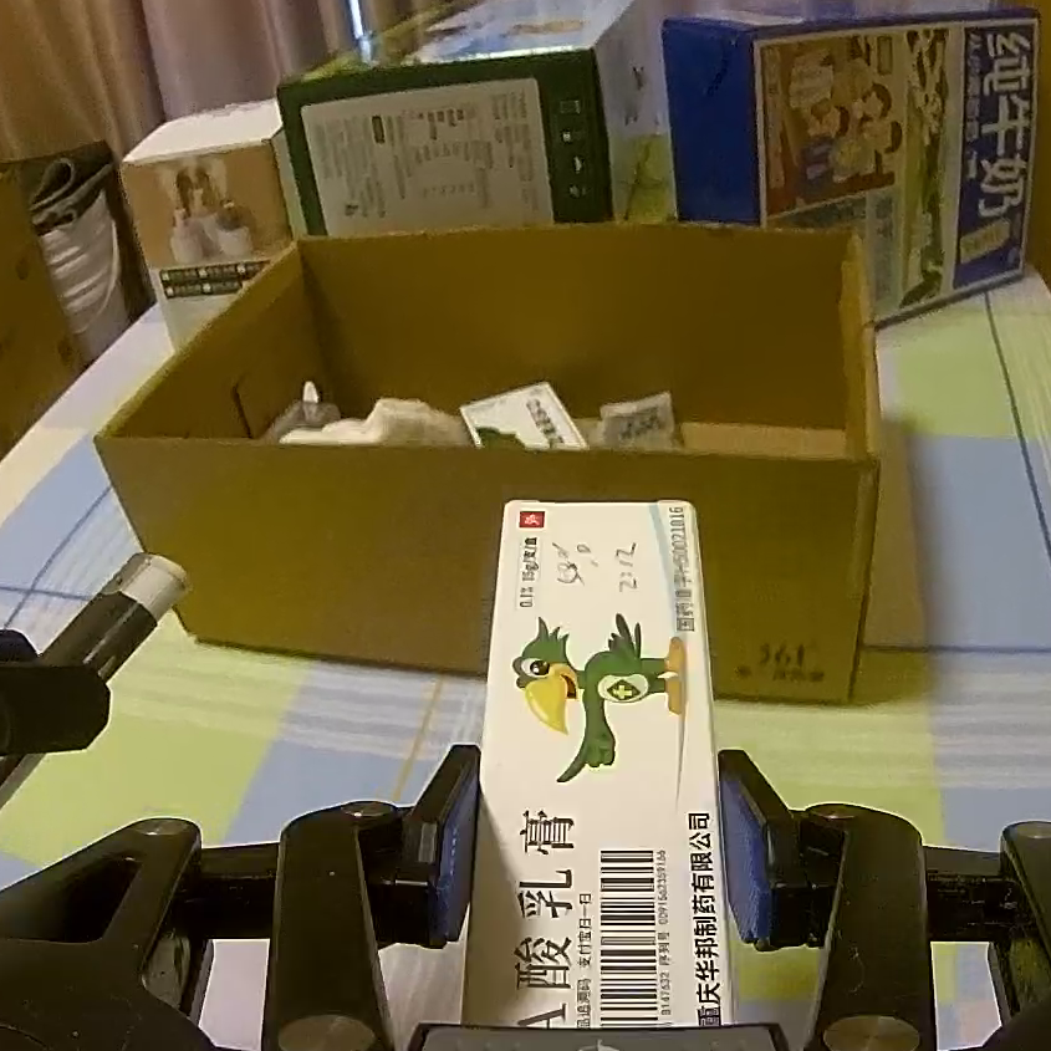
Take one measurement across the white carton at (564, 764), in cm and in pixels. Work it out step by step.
Physical span: about 3.4 cm
Edge pixels: (481, 764), (714, 766)
Apparent span = sqrt((714 - 481)^2 + (766 - 764)^2) = 233 px
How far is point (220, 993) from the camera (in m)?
0.31
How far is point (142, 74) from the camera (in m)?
1.43
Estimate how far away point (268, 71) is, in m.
1.48
